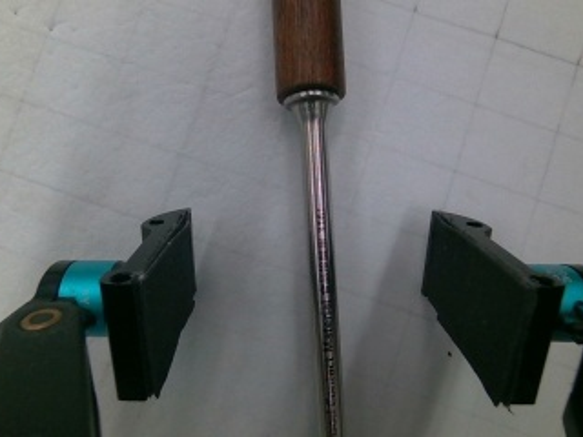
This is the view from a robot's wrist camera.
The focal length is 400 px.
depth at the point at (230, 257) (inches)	4
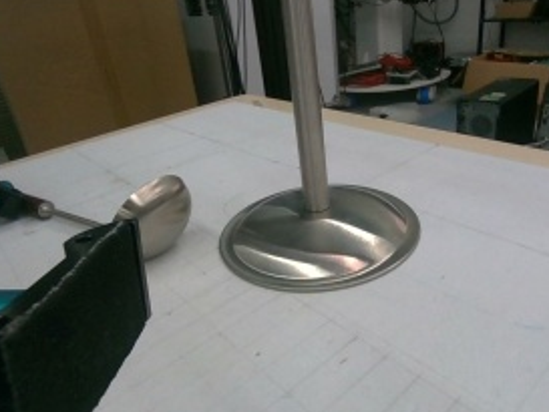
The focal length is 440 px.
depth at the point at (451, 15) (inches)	121
